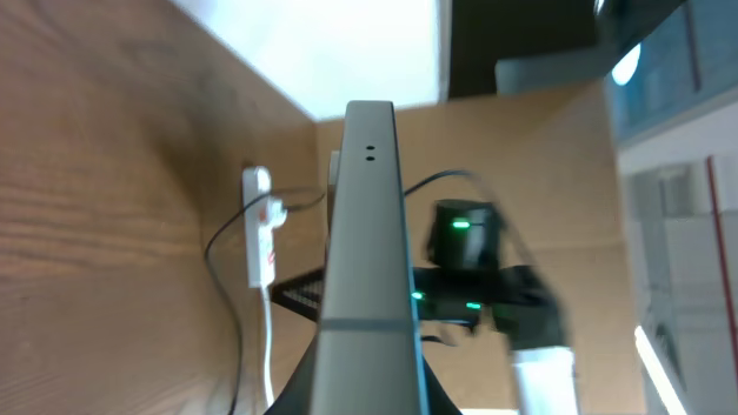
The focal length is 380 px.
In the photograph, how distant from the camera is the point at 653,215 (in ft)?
9.358

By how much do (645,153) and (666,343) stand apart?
137.4 cm

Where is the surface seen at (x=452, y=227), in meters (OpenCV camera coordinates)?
(0.077, 0.018, 0.353)

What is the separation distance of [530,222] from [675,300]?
2.451 metres

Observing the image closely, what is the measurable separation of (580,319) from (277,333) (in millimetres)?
720

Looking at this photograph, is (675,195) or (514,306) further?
(675,195)

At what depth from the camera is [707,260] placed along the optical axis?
2567 millimetres

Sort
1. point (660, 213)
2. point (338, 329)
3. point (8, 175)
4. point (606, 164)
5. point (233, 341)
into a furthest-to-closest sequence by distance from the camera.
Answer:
1. point (660, 213)
2. point (606, 164)
3. point (233, 341)
4. point (8, 175)
5. point (338, 329)

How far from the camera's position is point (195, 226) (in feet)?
1.738

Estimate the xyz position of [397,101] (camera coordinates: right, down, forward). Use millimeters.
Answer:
(75, -281, 1016)

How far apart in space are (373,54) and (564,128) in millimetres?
531

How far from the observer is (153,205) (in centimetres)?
45.5

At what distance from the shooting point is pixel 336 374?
0.061 meters

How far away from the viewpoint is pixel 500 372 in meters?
0.959

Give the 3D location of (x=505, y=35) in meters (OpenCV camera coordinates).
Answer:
(0.287, -0.362, 0.800)

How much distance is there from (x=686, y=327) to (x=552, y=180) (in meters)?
2.512

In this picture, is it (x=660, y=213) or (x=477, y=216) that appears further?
(x=660, y=213)

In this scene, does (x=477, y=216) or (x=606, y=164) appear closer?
(x=477, y=216)

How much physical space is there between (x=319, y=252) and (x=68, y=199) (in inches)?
28.93

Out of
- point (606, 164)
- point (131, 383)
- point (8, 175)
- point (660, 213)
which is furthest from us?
point (660, 213)

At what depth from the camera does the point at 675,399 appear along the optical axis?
241.1 centimetres

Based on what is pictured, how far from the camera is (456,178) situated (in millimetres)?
1001

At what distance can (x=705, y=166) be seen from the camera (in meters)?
2.721
